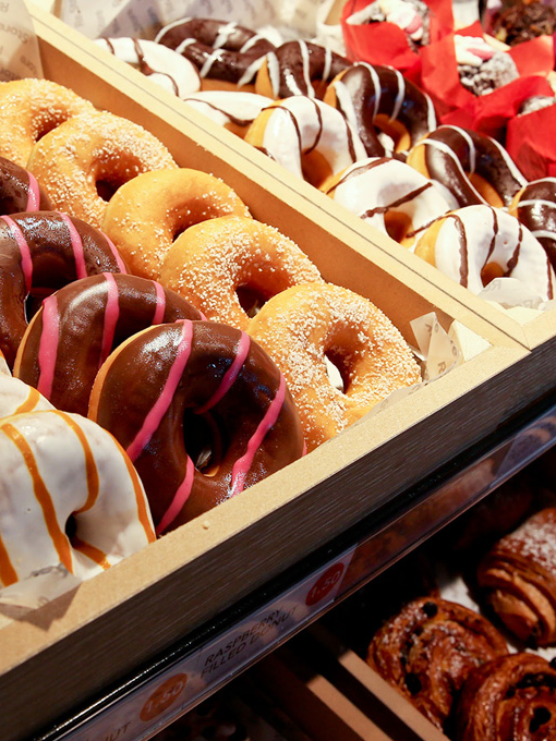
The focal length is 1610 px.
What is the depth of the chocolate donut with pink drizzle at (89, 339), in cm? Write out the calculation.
Opposite edges: (30, 385), (158, 283)
Actual size: about 7.6 cm
Size in pixels = sqrt((158 - 30)^2 + (385 - 283)^2) = 164 px
Depth = focal length * actual size / size in pixels = 1610 * 7.6 / 164 = 74.6 cm
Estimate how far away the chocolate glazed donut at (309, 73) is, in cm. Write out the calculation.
Opposite edges: (262, 63), (350, 65)
Actual size: about 5.7 cm
Size in pixels = sqrt((350 - 262)^2 + (65 - 63)^2) = 88 px
Depth = focal length * actual size / size in pixels = 1610 * 5.7 / 88 = 104.3 cm
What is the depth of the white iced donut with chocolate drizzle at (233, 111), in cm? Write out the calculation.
Opposite edges: (183, 96), (246, 134)
Actual size: about 4.5 cm
Size in pixels = sqrt((246 - 183)^2 + (134 - 96)^2) = 74 px
Depth = focal length * actual size / size in pixels = 1610 * 4.5 / 74 = 97.9 cm
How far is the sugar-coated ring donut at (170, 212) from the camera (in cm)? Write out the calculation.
Opposite edges: (121, 257), (227, 185)
Actual size: about 6.9 cm
Size in pixels = sqrt((227 - 121)^2 + (257 - 185)^2) = 128 px
Depth = focal length * actual size / size in pixels = 1610 * 6.9 / 128 = 86.8 cm
